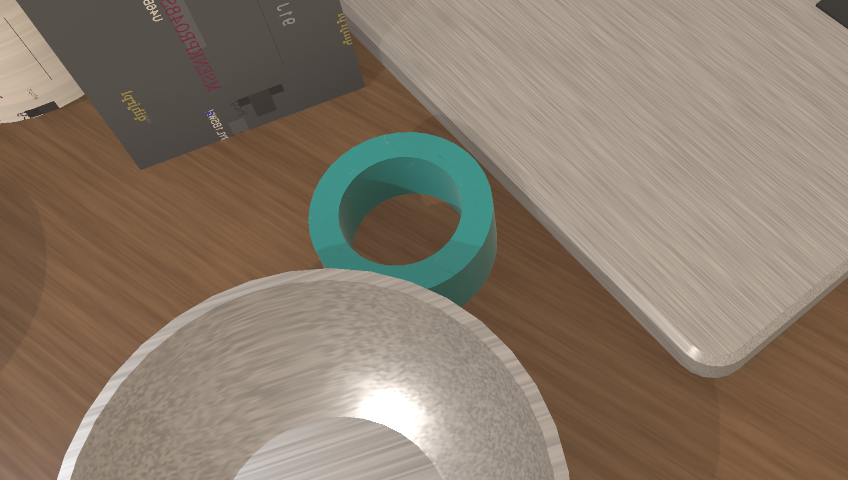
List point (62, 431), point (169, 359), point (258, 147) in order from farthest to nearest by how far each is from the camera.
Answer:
point (258, 147) → point (62, 431) → point (169, 359)

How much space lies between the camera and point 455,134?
26.7 centimetres

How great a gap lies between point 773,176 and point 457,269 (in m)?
0.09

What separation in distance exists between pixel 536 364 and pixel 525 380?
3.8cm

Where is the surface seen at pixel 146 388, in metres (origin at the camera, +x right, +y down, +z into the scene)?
(-0.064, 0.034, 0.216)

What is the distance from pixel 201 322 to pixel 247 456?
37 mm

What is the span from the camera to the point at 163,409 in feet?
0.72

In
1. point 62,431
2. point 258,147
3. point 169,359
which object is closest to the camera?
point 169,359

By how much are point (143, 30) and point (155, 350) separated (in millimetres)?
81

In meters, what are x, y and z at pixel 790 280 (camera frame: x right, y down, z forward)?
(0.088, 0.010, 0.226)

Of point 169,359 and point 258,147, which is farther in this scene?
point 258,147

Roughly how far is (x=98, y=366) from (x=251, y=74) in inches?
3.53

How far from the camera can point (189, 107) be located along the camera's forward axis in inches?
10.40

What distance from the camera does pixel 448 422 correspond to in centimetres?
22.2

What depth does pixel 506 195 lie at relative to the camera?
0.26 m

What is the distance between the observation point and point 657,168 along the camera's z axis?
24.4 cm

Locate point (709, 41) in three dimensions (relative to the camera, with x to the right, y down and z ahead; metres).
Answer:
(0.079, -0.055, 0.261)

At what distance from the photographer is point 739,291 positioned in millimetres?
226

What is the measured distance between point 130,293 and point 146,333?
0.54 inches

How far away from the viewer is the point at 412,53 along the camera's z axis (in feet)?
0.89

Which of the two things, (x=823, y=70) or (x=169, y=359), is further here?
(x=823, y=70)

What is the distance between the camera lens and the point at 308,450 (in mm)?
229

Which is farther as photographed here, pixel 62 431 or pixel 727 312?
pixel 62 431
